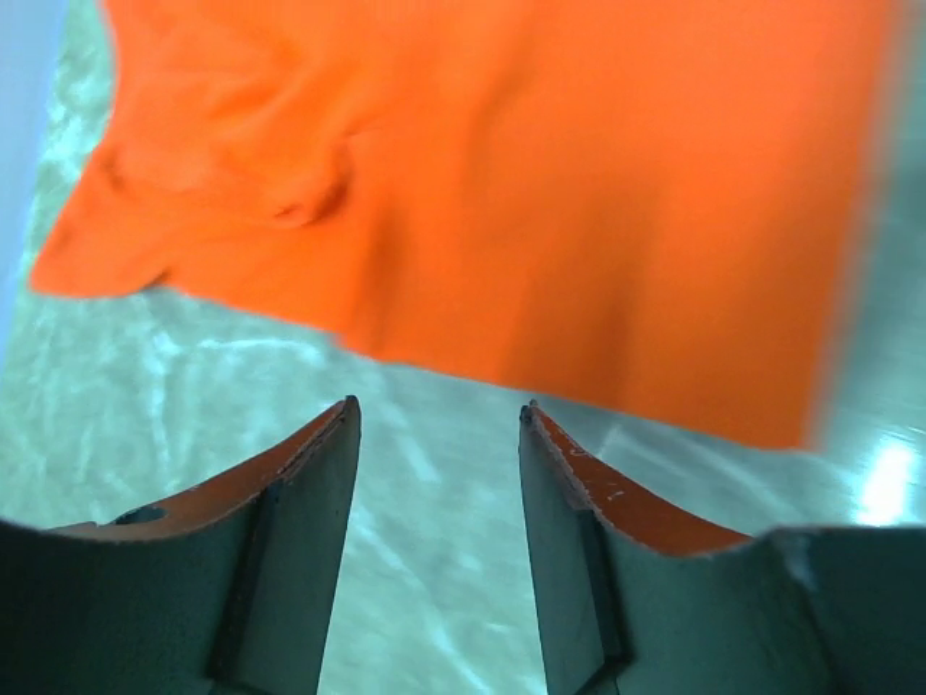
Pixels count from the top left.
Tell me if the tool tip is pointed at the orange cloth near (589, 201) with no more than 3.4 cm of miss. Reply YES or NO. NO
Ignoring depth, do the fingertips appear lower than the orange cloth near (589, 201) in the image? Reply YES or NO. YES
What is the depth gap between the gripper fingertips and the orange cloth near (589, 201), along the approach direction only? about 11.1 cm
